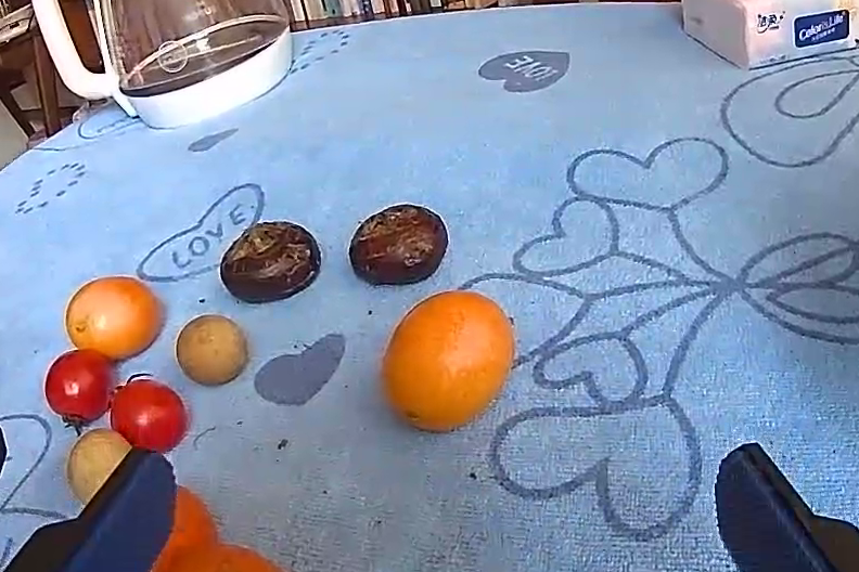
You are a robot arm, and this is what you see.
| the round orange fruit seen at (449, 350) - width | 4 cm |
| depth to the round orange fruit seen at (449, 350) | 19 cm |
